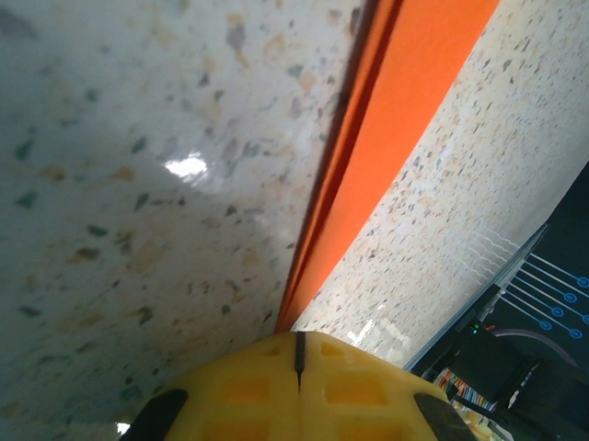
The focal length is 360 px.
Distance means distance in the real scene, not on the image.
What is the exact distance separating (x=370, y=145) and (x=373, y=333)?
11.1 cm

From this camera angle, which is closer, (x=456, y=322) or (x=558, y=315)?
(x=456, y=322)

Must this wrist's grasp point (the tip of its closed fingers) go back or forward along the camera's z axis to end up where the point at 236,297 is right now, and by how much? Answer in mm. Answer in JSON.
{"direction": "back", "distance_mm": 25}

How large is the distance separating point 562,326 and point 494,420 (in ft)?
1.255

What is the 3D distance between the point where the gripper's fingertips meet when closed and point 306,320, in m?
0.009

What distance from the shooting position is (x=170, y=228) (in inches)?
1.90

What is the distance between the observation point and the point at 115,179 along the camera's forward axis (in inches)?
1.54

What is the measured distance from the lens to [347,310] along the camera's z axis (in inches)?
4.57

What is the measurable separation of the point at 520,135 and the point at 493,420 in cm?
33.5

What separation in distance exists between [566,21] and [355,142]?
10.4 centimetres

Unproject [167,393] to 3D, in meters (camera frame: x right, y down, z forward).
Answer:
(-0.022, 0.030, 0.061)

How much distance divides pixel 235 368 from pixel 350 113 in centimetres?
5.3

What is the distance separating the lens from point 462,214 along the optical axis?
6.06 inches

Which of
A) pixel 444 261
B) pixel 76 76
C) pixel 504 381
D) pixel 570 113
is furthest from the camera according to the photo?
pixel 504 381

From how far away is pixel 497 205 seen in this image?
0.199 meters

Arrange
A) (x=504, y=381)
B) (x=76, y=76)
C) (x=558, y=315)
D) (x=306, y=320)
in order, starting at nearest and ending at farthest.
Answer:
(x=76, y=76)
(x=306, y=320)
(x=504, y=381)
(x=558, y=315)

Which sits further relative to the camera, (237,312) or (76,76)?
(237,312)

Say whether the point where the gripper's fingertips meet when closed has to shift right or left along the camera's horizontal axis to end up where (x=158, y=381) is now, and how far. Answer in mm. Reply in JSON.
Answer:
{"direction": "left", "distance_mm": 26}

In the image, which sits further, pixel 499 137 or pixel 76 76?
pixel 499 137

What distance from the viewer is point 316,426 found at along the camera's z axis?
0.053 meters

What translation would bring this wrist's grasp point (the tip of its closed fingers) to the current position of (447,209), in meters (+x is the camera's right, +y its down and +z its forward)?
(0.057, -0.038, 0.042)

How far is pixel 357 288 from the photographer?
0.112 m

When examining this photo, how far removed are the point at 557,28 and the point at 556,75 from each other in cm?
3.6

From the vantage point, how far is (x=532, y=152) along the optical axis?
0.189m

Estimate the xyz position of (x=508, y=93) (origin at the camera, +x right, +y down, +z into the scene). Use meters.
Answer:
(0.068, -0.040, 0.113)

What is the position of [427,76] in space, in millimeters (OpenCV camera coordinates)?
(26, -28, 69)

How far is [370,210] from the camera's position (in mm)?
85
